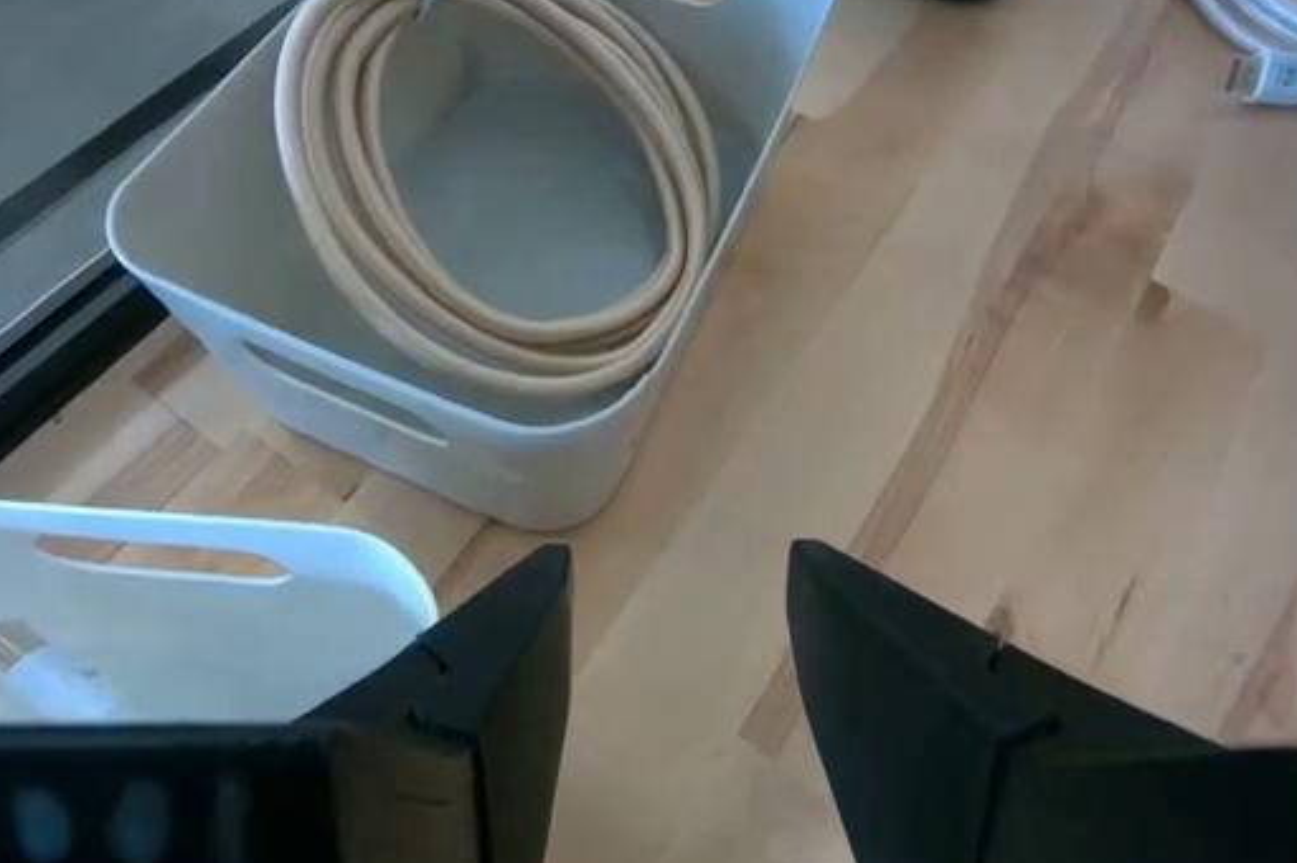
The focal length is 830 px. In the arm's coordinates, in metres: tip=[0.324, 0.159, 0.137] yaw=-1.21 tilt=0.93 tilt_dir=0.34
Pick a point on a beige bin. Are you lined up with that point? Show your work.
Beige bin: at (524, 447)
Going straight down, the gripper lands at: (631, 770)
Error right in the picture: about -0.027 m
Error up in the picture: about 0.053 m
Picture right, in the arm's axes = (cos(yaw), sin(yaw)) = (cos(-1.21), sin(-1.21)) = (0.353, -0.936)
Picture up, in the arm's axes = (-sin(yaw), cos(yaw)) = (0.936, 0.353)
Move = error right * picture right + error up * picture up = -0.027 * (0.353, -0.936) + 0.053 * (0.936, 0.353) = (0.040, 0.044) m
New position = tip + move = (0.324, 0.159) + (0.040, 0.044) = (0.364, 0.203) m
Length of the move = sqrt(0.040^2 + 0.044^2) = 0.059 m
Lined up (within 0.02 m)? 0.059 >= 0.02, so no
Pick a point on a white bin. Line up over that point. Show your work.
White bin: at (90, 587)
Going straight down, the gripper lands at: (631, 770)
Error right in the picture: about -0.126 m
Error up in the picture: about 0.028 m
Picture right, in the arm's axes = (cos(yaw), sin(yaw)) = (cos(-1.21), sin(-1.21)) = (0.353, -0.936)
Picture up, in the arm's axes = (-sin(yaw), cos(yaw)) = (0.936, 0.353)
Move = error right * picture right + error up * picture up = -0.126 * (0.353, -0.936) + 0.028 * (0.936, 0.353) = (-0.018, 0.128) m
New position = tip + move = (0.324, 0.159) + (-0.018, 0.128) = (0.306, 0.287) m
Length of the move = sqrt((-0.018)^2 + 0.128^2) = 0.129 m
Lined up before the move (within 0.02 m)? 0.129 >= 0.02, so no
